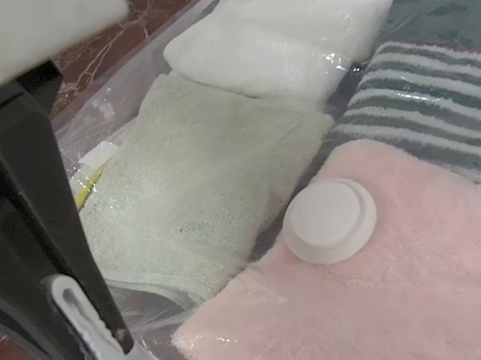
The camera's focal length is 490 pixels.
Question: Report the point-to-point distance between the pink towel @ x=386, y=353 and the white round valve @ x=328, y=218. (Unit: cm)
Answer: That's roughly 7.7 centimetres.

Question: hey which is further back, the white round valve or the pink towel
Answer: The white round valve lies farther out.

Question: How much jaw opening does the white round valve require, in cm?
Answer: About 5.1 centimetres.

